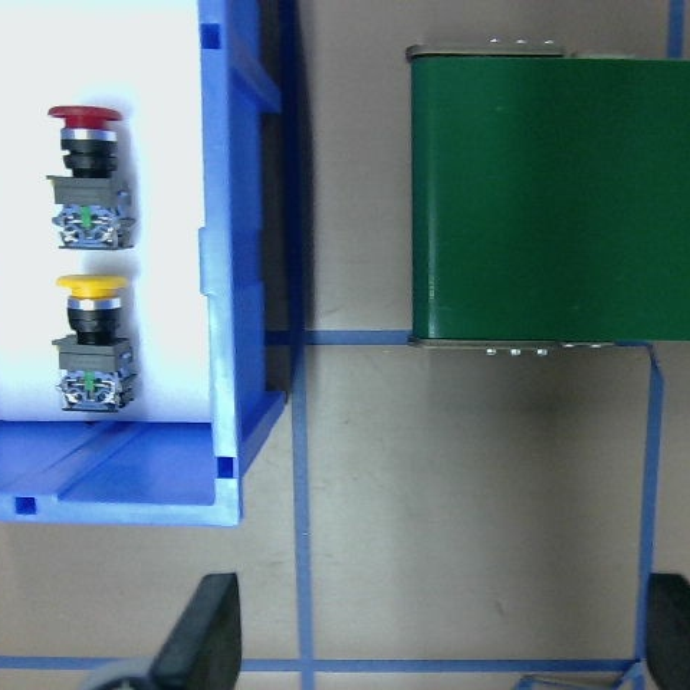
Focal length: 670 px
Prompt: Find the distance between the yellow cap and the camera. Use mm.
Response: 371

Prompt: Could you tell me the side and height adjustment to line the gripper up with the yellow cap? Use mm.
Response: left by 188 / up by 67

